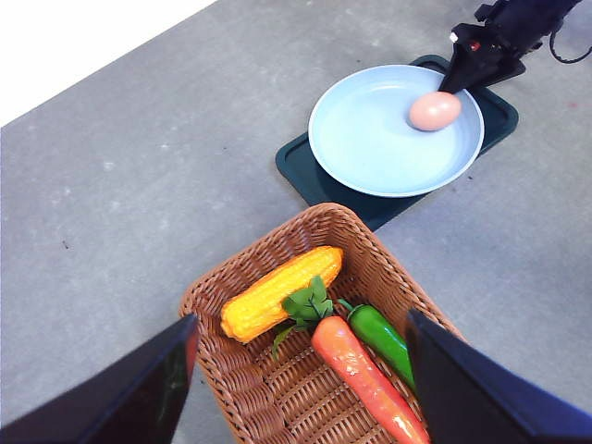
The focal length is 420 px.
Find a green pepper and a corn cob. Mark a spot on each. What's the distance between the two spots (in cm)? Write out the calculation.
Green pepper: at (368, 324), depth ≈ 38.2 cm
Corn cob: at (252, 312), depth ≈ 38.8 cm
Gap across the image ≈ 10.7 cm
Depth gap = 38.8 − 38.2 = 0.6 cm
Straight-line distance = √(gap across the image² + depth gap²) = √(10.7² + 0.6²) = 10.7 cm
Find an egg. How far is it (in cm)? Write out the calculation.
Pixel: (437, 108)
Opposite edges: (410, 111), (460, 111)
Size in the image = 460 − 410 = 50 px
Physical size ≈ 5.8 cm
Distance from the camera = focal length × physical size / size in the image = 420 × 5.8 / 50 = 48.7 cm
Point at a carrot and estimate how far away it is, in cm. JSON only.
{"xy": [336, 342], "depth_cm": 37.3}
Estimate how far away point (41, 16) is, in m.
0.60
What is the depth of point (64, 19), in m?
0.62
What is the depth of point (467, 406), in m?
0.09
